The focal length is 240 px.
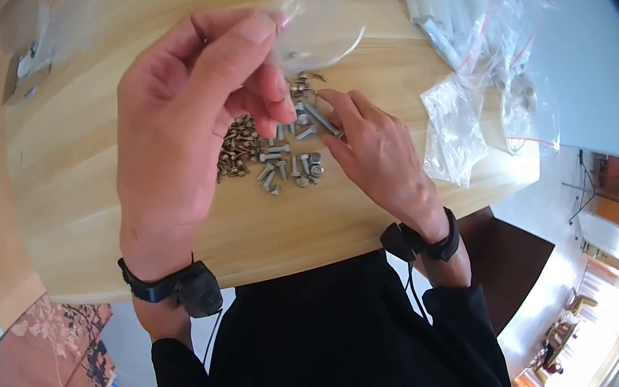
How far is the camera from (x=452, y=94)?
28.2 centimetres

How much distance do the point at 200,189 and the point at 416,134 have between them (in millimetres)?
290

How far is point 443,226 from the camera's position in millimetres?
233

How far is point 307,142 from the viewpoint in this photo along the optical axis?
0.921 feet

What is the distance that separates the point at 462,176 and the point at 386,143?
20.7cm

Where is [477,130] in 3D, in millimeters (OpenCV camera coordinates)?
(272, -102, 305)

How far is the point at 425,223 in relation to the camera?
0.704 ft

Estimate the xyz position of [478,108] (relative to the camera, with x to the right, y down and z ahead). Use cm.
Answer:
(27.4, -13.8, 29.6)

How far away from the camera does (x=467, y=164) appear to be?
1.045 ft

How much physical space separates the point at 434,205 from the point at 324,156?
139mm

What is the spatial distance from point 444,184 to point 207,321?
0.458 metres

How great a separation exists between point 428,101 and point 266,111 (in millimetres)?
259

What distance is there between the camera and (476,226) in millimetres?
732

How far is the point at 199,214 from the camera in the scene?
130 millimetres

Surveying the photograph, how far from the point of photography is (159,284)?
6.02 inches

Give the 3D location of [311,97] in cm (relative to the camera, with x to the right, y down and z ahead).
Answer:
(0.3, -11.6, 27.1)

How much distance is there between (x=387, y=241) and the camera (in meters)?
0.279
